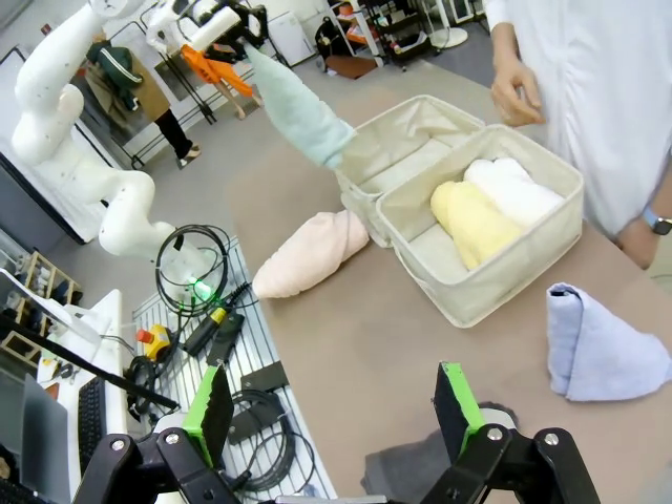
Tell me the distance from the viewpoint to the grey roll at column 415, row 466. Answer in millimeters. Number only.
418
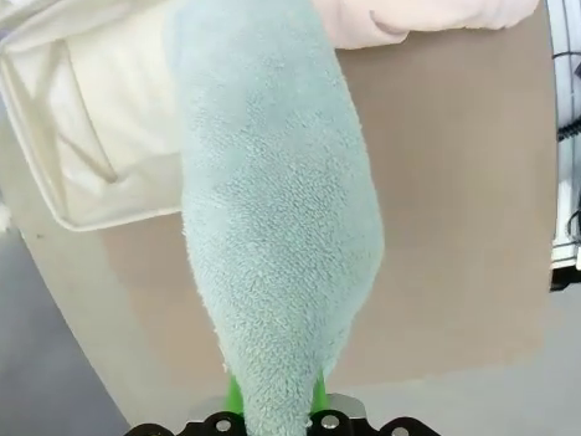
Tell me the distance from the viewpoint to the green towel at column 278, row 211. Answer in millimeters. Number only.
134
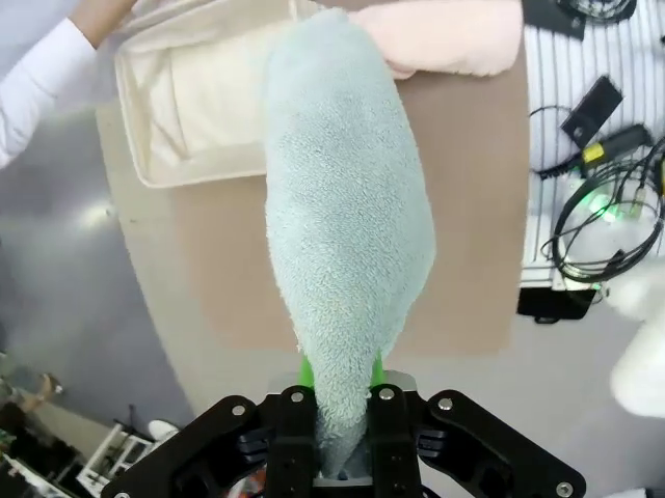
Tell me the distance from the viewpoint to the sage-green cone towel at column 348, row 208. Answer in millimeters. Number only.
134
